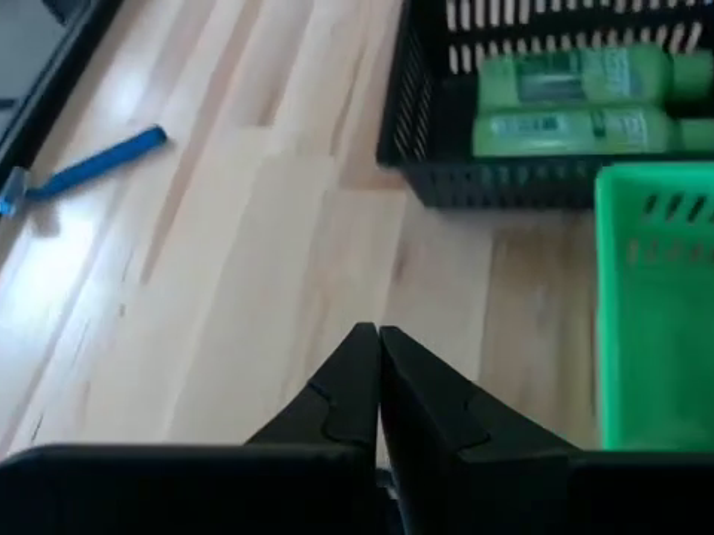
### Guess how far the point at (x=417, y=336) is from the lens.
around 8.5 in

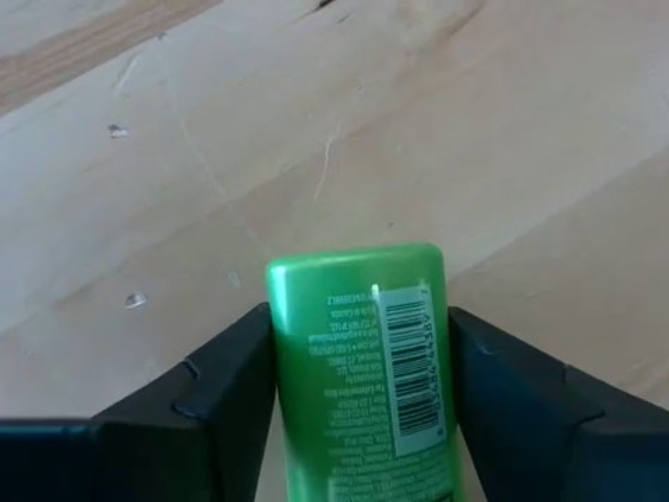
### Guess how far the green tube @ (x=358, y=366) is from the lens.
around 3.0 in

